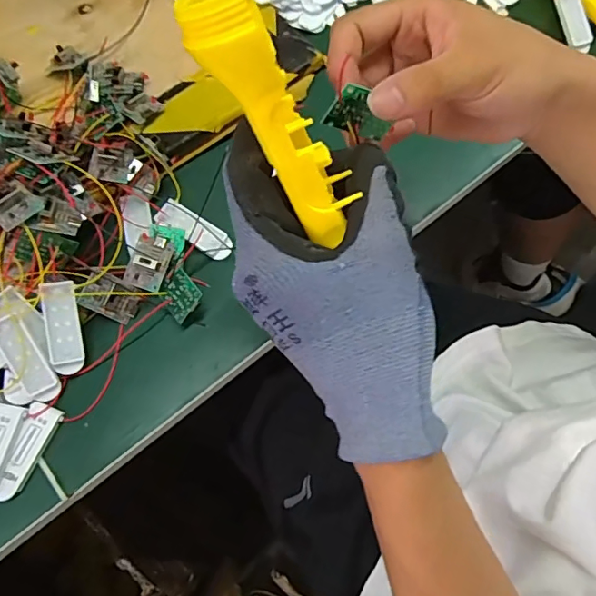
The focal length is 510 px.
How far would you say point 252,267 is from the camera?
0.21 m

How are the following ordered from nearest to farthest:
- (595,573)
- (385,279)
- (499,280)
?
(385,279) → (595,573) → (499,280)

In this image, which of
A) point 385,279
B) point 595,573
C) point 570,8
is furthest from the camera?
point 570,8

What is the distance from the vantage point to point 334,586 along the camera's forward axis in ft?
1.32

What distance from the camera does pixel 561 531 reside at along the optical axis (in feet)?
1.00

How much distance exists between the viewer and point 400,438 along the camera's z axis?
205mm

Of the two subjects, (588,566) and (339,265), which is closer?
(339,265)

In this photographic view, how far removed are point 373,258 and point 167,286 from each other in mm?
186

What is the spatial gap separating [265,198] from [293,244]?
0.075 ft

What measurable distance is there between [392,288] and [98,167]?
239 millimetres

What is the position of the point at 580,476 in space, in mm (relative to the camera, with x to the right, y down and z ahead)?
(168, 106, 305)

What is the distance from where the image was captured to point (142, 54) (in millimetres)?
405

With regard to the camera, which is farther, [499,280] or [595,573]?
[499,280]

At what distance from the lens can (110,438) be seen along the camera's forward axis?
0.32 metres

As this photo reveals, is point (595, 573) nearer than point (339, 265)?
No

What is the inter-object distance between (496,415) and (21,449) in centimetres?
32.4

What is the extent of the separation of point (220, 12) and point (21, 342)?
9.42 inches

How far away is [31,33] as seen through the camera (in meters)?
0.41

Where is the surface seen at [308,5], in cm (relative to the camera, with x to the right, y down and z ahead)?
(0.9, -25.3, 44.0)

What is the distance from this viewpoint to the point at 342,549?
40.8 cm

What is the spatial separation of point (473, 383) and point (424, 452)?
9.57 inches

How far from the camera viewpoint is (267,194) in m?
0.21

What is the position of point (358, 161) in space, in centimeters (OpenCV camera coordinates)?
(2.7, -6.2, 23.1)
